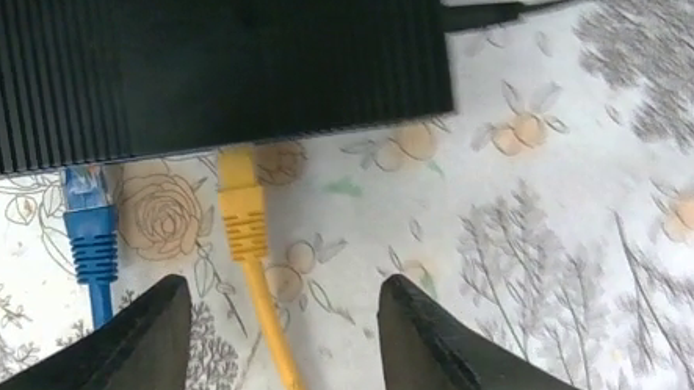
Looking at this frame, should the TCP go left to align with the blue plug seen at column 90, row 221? yes
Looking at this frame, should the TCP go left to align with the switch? yes
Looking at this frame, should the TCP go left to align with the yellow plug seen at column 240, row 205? yes
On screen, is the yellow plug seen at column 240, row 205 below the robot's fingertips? no
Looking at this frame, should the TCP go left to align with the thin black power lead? no
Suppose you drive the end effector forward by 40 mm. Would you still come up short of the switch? yes
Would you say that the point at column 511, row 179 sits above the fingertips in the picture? yes
